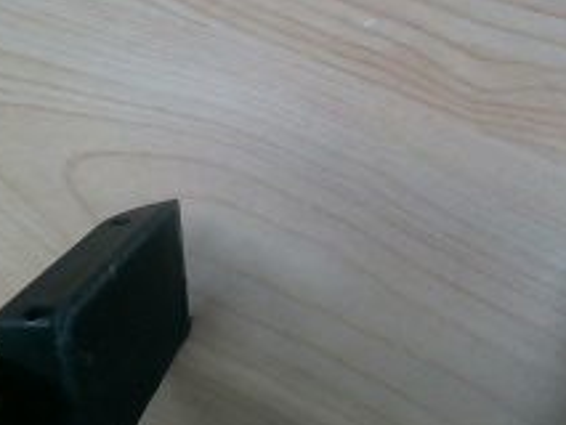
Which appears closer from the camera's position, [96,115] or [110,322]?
[110,322]

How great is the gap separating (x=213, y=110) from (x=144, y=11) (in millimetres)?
35

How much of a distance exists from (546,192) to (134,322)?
0.260 feet

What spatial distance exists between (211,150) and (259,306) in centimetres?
3.6

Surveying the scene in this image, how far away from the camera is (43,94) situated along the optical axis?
133 millimetres

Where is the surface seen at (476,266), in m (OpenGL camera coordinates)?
(0.036, -0.010, -0.103)

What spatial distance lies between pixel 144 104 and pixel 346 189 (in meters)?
0.05

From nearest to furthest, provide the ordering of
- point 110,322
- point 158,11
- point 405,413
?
point 110,322 < point 405,413 < point 158,11

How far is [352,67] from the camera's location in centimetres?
12.7

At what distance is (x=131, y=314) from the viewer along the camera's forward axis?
2.99 inches

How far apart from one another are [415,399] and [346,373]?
12 millimetres

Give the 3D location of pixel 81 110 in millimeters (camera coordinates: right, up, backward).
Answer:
(-43, 22, -130)

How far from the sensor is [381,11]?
134 mm

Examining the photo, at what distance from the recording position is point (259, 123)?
0.404ft

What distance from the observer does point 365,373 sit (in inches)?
3.82

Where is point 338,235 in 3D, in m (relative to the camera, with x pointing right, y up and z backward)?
(0.011, -0.004, -0.109)

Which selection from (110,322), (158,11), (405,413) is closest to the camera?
(110,322)

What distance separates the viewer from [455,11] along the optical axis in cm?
13.2

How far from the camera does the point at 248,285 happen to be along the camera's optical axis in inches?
4.21

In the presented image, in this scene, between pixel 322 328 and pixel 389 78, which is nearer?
pixel 322 328

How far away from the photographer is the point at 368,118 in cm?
12.1

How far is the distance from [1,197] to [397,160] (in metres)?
0.08

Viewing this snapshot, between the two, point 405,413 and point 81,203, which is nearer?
point 405,413
